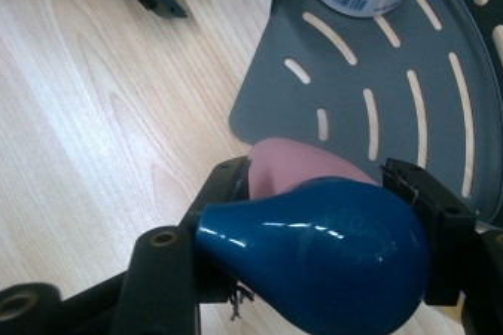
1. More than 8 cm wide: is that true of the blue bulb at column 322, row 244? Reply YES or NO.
NO
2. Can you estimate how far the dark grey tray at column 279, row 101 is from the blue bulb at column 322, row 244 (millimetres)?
185
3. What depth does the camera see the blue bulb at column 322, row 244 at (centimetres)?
6.9
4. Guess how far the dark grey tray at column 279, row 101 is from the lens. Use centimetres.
24.2
